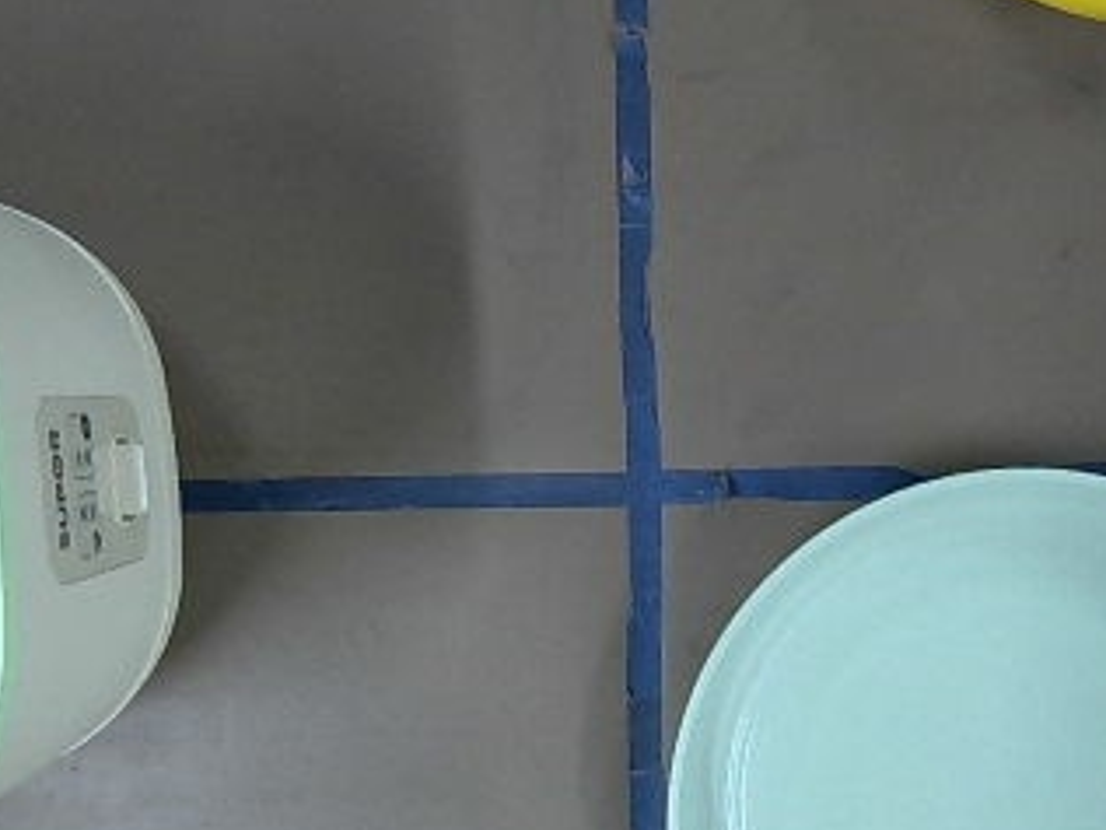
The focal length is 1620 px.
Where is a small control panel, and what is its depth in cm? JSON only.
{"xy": [92, 495], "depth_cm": 37.7}
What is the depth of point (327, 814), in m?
0.483
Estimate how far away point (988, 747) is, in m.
0.469
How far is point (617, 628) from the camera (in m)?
0.479
